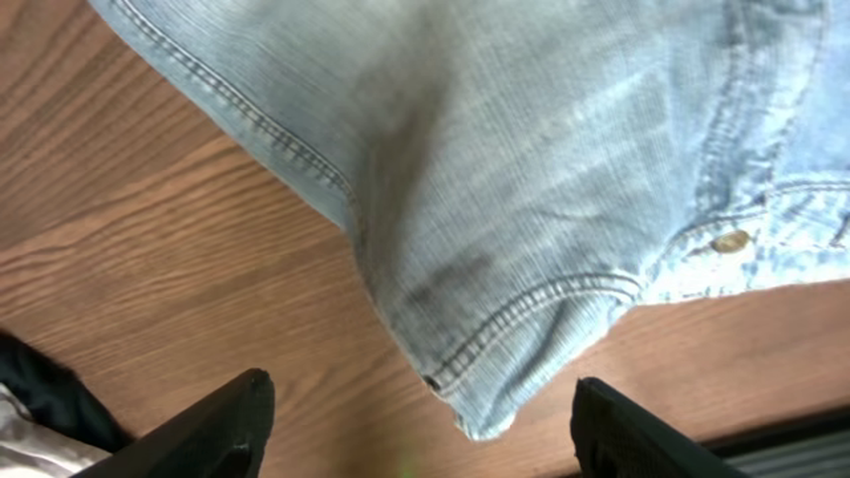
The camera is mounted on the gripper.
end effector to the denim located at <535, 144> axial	11.4 cm.
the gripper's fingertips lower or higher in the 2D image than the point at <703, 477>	Higher.
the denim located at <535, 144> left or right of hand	Right.
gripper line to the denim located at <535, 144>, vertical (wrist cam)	2.8 cm up.
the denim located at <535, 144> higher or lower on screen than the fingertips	Higher.
